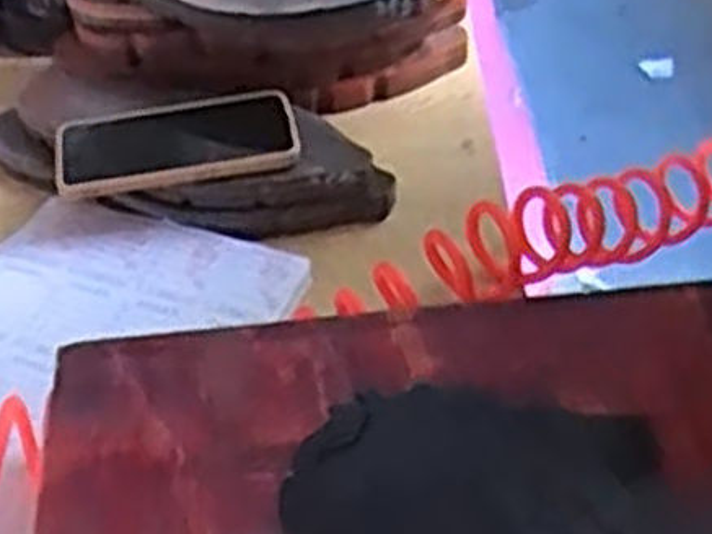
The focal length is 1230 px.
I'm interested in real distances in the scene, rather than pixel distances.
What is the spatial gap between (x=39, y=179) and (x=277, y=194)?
189 mm

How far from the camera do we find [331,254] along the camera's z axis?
85.0cm

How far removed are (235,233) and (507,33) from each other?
1.700 meters

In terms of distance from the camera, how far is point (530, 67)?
7.606ft

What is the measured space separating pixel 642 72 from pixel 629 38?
0.132 metres

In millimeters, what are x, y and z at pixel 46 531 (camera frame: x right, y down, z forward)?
(-142, 122, 552)

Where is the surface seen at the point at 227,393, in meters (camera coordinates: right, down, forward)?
(-0.065, 0.064, 0.614)

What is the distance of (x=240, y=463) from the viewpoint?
1.913 ft

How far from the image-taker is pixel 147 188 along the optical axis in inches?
32.07

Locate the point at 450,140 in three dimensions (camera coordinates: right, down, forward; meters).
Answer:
(0.069, -0.093, 0.921)

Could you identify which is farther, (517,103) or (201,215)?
(517,103)

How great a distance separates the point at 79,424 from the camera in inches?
23.68

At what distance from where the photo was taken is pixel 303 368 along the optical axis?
24.45 inches

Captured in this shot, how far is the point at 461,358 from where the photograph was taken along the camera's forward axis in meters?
0.603

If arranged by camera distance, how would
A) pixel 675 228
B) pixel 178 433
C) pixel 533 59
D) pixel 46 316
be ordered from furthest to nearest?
pixel 533 59, pixel 675 228, pixel 46 316, pixel 178 433

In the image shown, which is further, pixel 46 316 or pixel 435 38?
pixel 435 38

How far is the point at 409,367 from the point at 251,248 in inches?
9.10

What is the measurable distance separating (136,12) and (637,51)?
166.7 cm

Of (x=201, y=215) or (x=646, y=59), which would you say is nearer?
(x=201, y=215)

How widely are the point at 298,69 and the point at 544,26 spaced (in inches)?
64.36

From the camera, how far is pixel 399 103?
95.9cm

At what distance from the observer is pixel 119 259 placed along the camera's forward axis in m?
0.804

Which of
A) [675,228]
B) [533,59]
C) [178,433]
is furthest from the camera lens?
[533,59]
